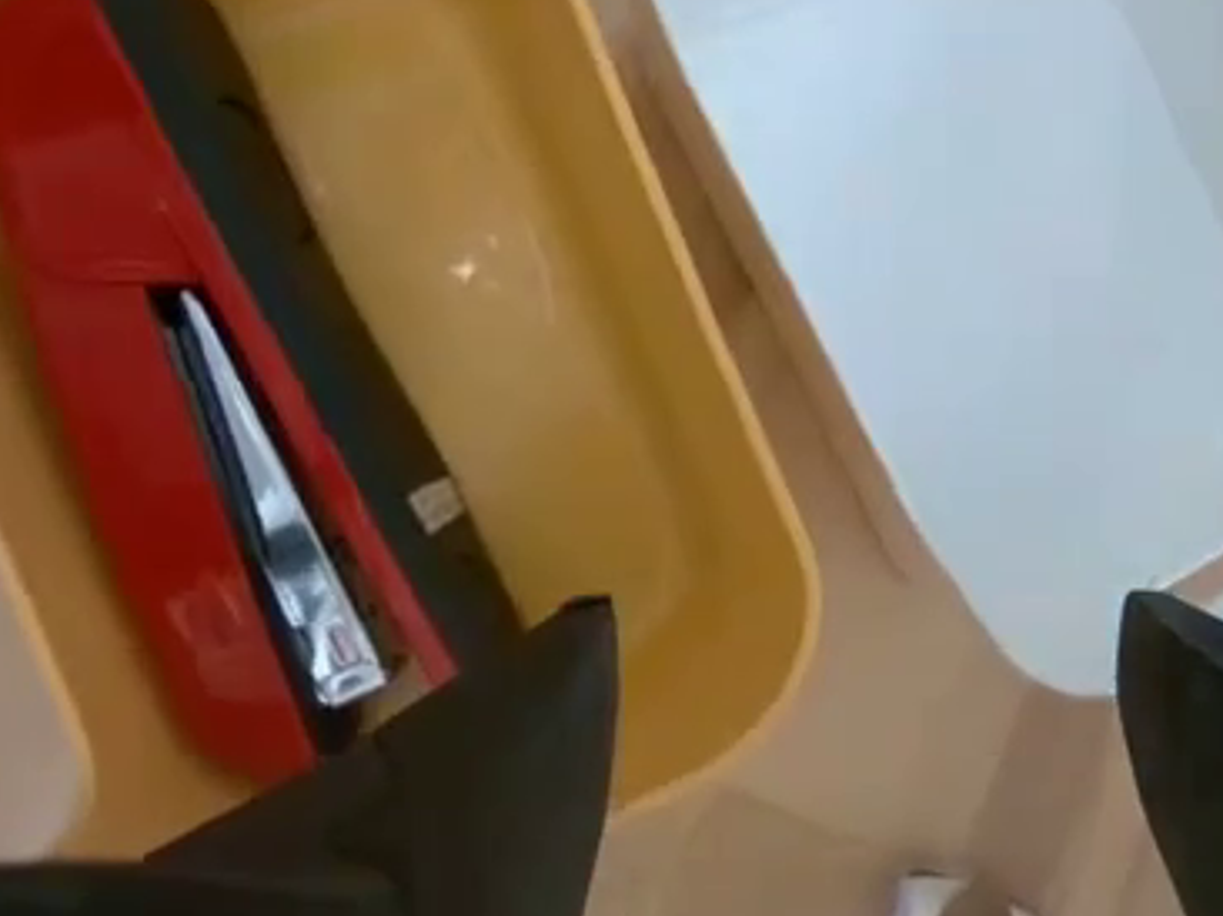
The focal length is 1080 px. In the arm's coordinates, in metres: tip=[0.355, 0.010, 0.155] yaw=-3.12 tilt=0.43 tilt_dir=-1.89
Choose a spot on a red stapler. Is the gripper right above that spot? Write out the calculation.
Red stapler: pixel (185, 516)
Spot straight below the gripper: (742, 572)
Gap right in the picture: about -0.114 m
Gap up in the picture: about 0.011 m
Picture right, in the arm's axes = (cos(yaw), sin(yaw)) = (cos(-3.12), sin(-3.12)) = (-1.000, -0.022)
Picture up, in the arm's axes = (-sin(yaw), cos(yaw)) = (0.022, -1.000)
Move = gap right * picture right + gap up * picture up = -0.114 * (-1.000, -0.022) + 0.011 * (0.022, -1.000) = (0.114, -0.008) m
Goal = tip + move = (0.355, 0.010) + (0.114, -0.008) = (0.469, 0.002) m
Length of the move = sqrt(0.114^2 + (-0.008)^2) = 0.114 m
Lined up (within 0.02 m)? 0.114 >= 0.02, so no
